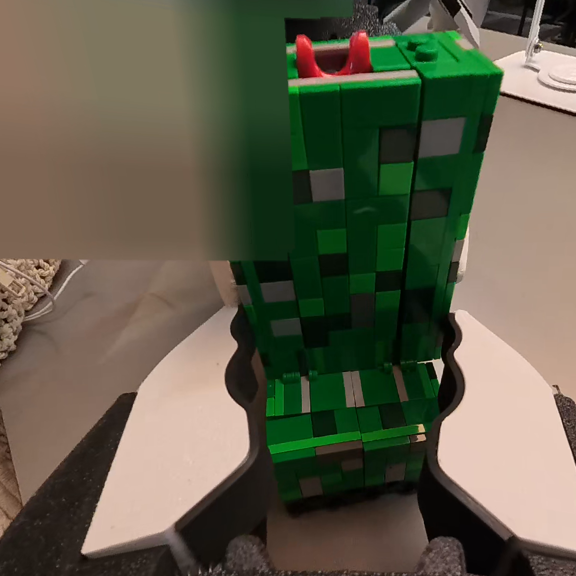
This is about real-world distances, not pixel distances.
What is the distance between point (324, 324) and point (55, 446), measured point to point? 15.7 cm
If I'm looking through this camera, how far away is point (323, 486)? 13.7 cm
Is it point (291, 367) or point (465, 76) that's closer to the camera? Point (465, 76)
